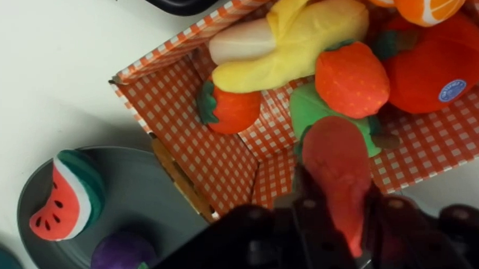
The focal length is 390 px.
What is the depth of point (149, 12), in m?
0.345
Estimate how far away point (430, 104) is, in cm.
28.1
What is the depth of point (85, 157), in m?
0.382
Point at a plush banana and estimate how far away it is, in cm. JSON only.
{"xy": [298, 42], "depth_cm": 28.5}
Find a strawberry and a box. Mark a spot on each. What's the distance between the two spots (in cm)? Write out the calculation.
Strawberry: pixel (351, 78), depth ≈ 26.4 cm
Box: pixel (198, 131), depth ≈ 32.8 cm
Gap in the image plane ≈ 12.0 cm
Depth gap = 32.8 − 26.4 = 6.4 cm
Straight-line distance = √(gap in the image plane² + depth gap²) = √(12.0² + 6.4²) = 13.6 cm
